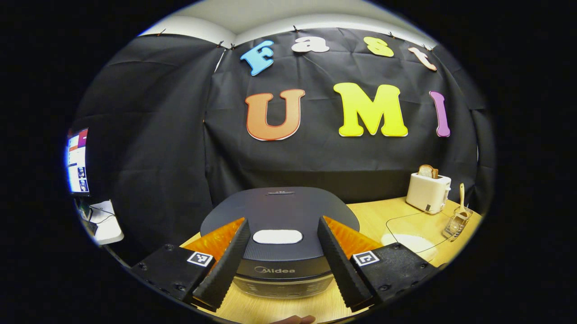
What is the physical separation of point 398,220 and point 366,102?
1.845 feet

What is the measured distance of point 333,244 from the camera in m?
0.092

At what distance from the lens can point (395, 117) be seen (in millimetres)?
472

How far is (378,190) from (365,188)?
0.078 m

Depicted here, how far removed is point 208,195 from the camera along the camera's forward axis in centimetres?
72.3

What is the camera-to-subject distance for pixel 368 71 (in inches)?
19.03

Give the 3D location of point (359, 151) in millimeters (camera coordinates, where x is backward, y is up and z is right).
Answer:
(-550, 57, 305)

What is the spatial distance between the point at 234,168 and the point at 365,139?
652 mm

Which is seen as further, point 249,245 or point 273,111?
point 273,111

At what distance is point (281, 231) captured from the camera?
15.0 centimetres

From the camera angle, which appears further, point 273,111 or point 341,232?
point 273,111

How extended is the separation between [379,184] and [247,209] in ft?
1.958

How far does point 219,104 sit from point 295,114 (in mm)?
450

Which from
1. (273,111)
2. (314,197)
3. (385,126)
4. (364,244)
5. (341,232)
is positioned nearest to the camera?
(364,244)

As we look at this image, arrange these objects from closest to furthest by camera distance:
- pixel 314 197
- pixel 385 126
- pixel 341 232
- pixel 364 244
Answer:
pixel 364 244 → pixel 341 232 → pixel 314 197 → pixel 385 126

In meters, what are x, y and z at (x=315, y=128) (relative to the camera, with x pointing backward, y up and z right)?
(-0.599, 0.170, 0.121)

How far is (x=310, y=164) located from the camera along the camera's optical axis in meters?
0.603

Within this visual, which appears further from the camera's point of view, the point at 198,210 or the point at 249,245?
the point at 198,210

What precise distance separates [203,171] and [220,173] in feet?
0.347

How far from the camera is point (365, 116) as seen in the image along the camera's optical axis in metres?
0.521

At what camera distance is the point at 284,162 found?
62.8 centimetres

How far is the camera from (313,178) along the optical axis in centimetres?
61.1

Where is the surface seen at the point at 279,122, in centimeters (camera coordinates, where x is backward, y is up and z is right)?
(-64.2, 21.6, -3.9)
